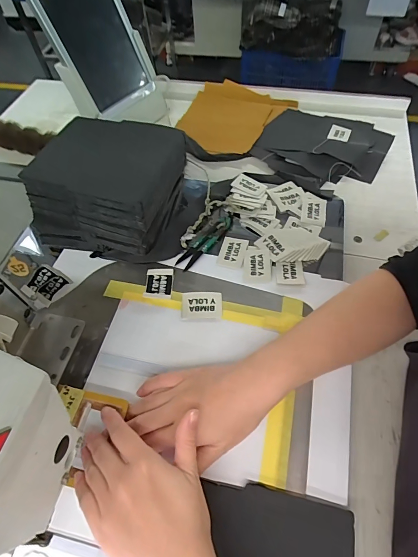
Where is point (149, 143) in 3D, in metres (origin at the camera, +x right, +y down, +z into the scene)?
(-0.078, -0.179, 0.436)

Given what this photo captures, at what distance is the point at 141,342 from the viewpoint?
1.269 feet

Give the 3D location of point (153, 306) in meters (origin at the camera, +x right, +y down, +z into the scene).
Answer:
(-0.068, 0.034, 0.407)

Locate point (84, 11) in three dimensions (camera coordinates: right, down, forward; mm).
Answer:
(-188, -403, 497)

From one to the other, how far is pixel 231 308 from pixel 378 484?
22.8 cm

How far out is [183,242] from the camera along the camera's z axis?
0.446m

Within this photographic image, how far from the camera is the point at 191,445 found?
0.276 m

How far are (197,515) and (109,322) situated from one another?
0.743 feet

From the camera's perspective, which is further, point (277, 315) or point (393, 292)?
point (277, 315)

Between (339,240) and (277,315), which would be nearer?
(277,315)

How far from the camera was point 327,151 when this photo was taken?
556mm

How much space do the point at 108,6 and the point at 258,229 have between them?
427 mm

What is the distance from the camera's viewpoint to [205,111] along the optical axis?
654mm

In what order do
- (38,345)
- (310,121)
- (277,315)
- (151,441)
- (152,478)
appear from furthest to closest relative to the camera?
(310,121)
(277,315)
(38,345)
(151,441)
(152,478)

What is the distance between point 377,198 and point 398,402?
31.4 centimetres

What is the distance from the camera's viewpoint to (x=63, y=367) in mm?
342

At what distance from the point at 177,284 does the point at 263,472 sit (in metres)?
0.227

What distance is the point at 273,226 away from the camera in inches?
18.25

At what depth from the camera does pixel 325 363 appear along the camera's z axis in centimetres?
31.7

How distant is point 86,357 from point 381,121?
2.206ft

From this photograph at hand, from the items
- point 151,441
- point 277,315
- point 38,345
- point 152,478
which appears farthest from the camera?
point 277,315

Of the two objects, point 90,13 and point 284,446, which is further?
point 90,13

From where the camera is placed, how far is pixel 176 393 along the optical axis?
317 mm
